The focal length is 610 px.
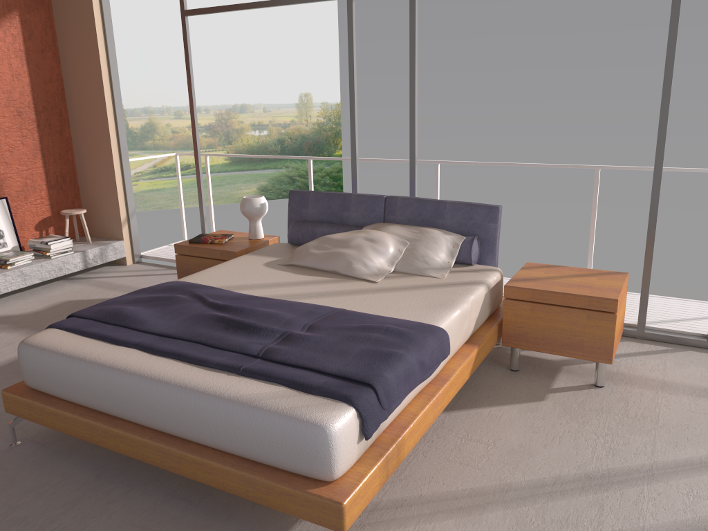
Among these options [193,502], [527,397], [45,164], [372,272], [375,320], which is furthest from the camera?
[45,164]

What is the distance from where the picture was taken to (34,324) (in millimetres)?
4799

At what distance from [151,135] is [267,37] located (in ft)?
18.2

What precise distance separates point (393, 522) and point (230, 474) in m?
0.69

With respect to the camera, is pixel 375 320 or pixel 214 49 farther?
pixel 214 49

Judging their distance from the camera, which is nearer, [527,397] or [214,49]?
[527,397]

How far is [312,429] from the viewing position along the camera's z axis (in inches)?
86.2

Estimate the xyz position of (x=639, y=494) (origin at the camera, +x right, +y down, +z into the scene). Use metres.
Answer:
(1.22, 0.98, 2.62)

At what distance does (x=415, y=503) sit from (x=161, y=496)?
111 centimetres

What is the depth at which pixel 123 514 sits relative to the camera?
2582 mm

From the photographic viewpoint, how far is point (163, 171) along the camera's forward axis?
885 inches

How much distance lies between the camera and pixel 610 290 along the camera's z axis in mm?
3476

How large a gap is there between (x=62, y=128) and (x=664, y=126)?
549 cm

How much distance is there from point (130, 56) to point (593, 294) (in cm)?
2122

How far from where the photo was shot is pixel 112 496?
2.70 meters

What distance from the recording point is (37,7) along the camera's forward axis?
5.87 m

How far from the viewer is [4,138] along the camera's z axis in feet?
18.8

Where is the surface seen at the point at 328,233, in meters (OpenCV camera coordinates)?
(-0.19, -0.23, 4.46)

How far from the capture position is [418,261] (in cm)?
389

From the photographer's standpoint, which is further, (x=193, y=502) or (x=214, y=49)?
(x=214, y=49)

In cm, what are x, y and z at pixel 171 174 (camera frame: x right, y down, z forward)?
(-674, -335, 2261)

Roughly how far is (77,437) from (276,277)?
1.50 m

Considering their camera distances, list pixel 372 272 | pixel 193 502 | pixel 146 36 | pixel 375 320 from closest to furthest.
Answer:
pixel 193 502 → pixel 375 320 → pixel 372 272 → pixel 146 36
